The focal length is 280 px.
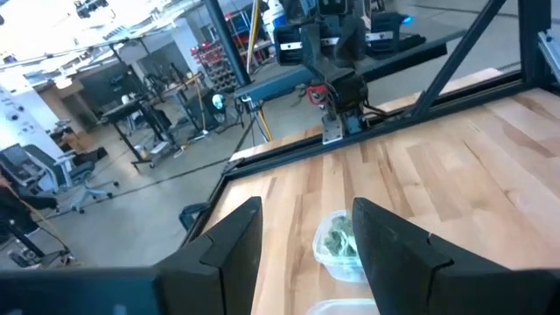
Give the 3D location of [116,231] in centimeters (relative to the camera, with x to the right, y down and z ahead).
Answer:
(-169.9, 73.0, 288.5)

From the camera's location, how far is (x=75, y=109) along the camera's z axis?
4.536 m

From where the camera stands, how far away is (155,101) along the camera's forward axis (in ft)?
13.403

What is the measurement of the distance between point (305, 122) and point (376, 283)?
2919 mm

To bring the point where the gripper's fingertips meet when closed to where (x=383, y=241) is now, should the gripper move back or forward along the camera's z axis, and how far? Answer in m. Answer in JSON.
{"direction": "back", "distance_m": 0.030}

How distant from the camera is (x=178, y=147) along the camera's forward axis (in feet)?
13.989

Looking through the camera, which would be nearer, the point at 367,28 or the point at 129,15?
the point at 367,28

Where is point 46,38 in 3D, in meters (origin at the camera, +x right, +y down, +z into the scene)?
(-3.407, -1.754, 4.055)

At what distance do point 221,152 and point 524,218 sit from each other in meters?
3.368

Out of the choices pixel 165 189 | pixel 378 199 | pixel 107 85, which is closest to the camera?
pixel 378 199

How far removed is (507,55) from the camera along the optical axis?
2.470 meters

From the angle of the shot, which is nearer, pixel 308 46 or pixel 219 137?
pixel 308 46

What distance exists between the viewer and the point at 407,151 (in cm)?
54.8

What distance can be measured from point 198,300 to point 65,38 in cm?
545.2

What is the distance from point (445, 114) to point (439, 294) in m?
0.639

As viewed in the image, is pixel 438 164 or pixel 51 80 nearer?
pixel 438 164

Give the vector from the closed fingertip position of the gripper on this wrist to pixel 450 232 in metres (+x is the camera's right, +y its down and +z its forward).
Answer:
(0.207, 0.074, 0.255)

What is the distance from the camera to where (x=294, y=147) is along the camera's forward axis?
0.740 m

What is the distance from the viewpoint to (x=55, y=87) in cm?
436.7

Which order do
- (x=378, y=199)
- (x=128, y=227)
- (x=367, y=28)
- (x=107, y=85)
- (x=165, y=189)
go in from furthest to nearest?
(x=107, y=85)
(x=165, y=189)
(x=128, y=227)
(x=378, y=199)
(x=367, y=28)

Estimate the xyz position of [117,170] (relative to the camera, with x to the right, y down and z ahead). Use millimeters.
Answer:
(-2752, 166, 4704)

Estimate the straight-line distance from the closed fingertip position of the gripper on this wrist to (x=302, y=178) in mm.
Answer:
516

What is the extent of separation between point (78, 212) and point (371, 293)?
15.011 ft

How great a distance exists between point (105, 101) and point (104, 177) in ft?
4.094

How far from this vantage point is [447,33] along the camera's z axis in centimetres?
85.4

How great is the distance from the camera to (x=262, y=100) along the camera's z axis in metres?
1.032

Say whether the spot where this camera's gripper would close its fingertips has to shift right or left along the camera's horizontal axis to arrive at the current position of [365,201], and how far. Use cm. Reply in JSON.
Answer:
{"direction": "right", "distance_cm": 2.0}
